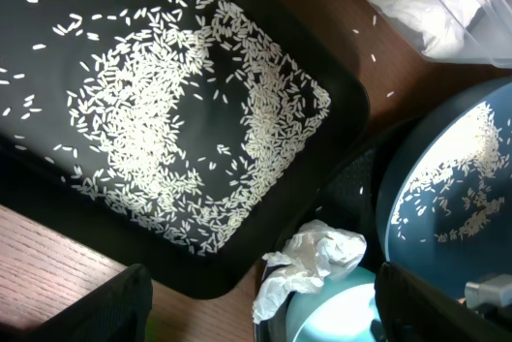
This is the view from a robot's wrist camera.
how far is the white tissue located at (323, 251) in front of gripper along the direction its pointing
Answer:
11.7 cm
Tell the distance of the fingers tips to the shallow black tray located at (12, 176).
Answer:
18.9 cm
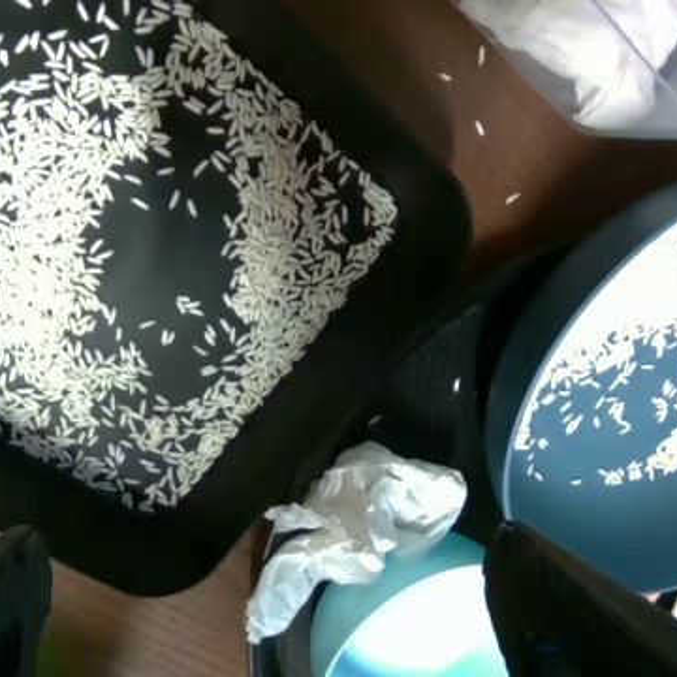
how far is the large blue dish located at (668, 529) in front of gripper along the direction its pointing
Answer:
15.9 cm
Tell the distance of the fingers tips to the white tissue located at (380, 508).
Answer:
15.4 cm
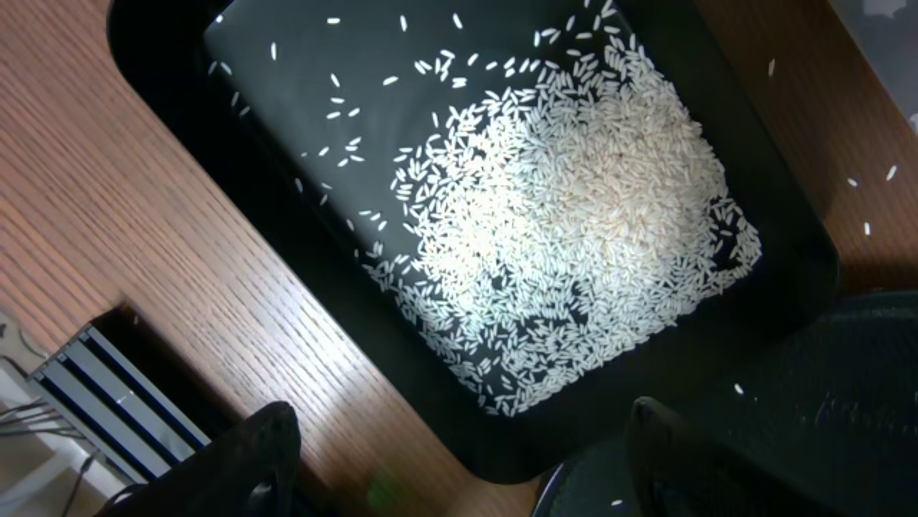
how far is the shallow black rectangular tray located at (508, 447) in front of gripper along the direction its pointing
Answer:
10.7 cm
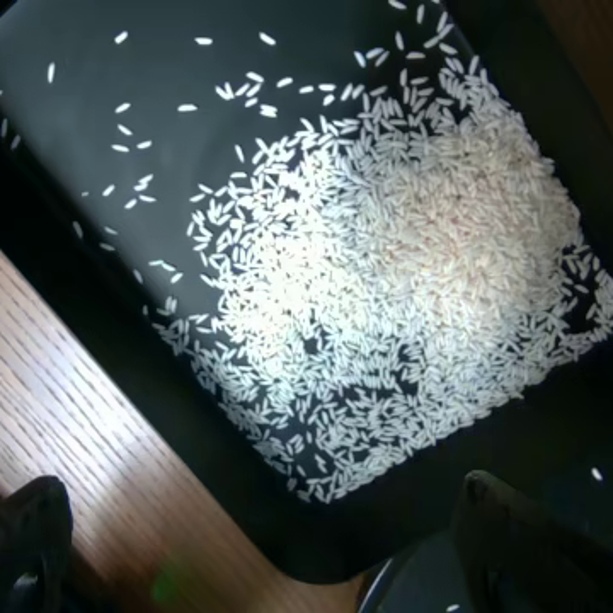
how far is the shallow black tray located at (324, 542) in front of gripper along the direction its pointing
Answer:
10.6 cm
